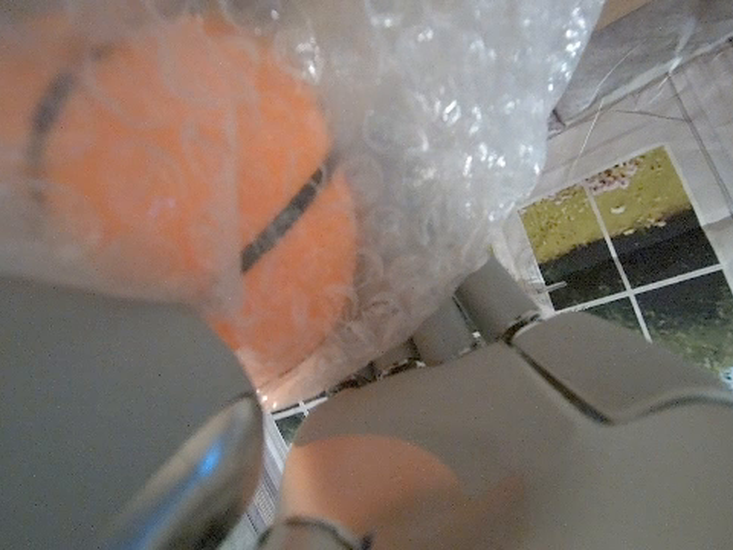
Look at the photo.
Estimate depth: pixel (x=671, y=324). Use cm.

Around 35.9 centimeters.

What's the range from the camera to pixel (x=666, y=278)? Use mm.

Around 359 millimeters.

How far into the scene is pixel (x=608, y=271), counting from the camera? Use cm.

Around 38.2 centimeters.

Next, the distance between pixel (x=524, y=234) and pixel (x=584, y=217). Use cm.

Around 6.3 centimeters.

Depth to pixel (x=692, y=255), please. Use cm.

Around 35.0 centimeters.

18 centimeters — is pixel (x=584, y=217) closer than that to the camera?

No.

